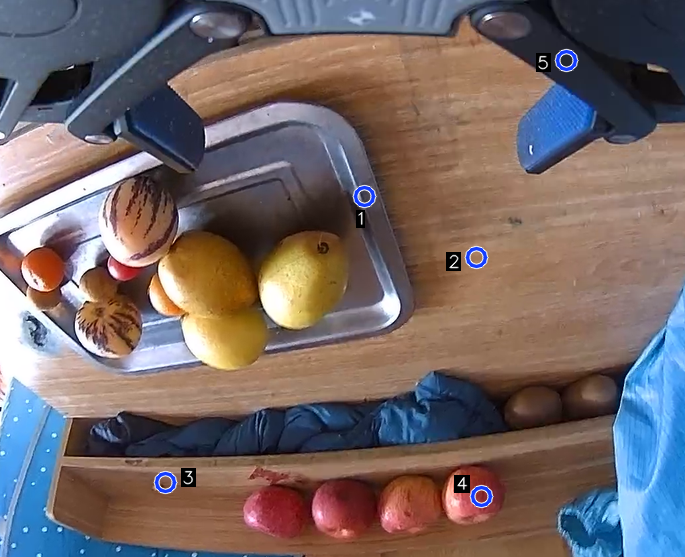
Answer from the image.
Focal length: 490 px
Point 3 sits 0.509 meters from the camera.
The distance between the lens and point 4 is 0.412 meters.
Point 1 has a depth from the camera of 0.272 meters.
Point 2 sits 0.327 meters from the camera.
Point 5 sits 0.066 meters from the camera.
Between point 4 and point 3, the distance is 0.351 meters.
